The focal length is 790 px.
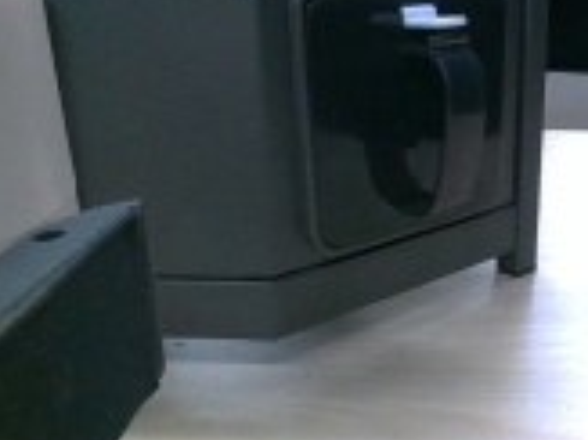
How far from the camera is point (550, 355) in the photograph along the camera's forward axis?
0.23 m

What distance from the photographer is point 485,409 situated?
20.7 cm

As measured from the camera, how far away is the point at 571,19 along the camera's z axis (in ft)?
3.11

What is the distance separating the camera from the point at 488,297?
27.1 centimetres

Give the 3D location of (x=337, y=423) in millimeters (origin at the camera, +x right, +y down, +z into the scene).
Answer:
(12, 53, 207)

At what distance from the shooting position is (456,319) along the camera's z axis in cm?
25.7

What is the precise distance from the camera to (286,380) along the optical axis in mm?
228

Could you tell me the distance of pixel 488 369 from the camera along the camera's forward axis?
22.6cm

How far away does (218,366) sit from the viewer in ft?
0.79

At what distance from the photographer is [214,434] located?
0.681 feet
